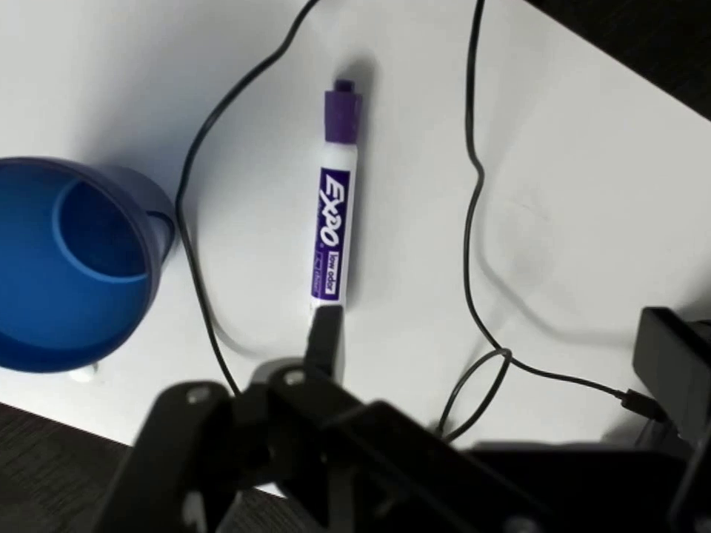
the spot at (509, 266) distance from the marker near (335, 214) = 10.1 centimetres.
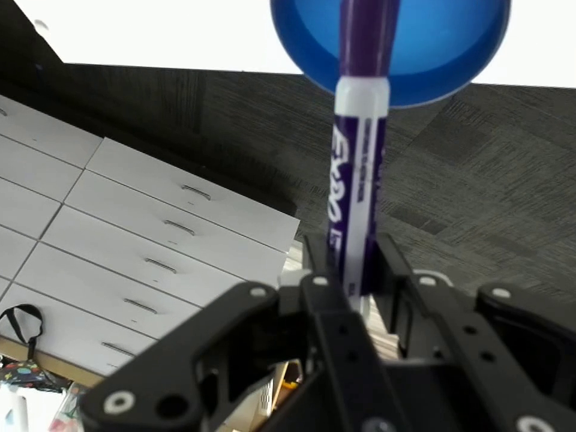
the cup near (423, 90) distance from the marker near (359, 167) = 4.3 centimetres.
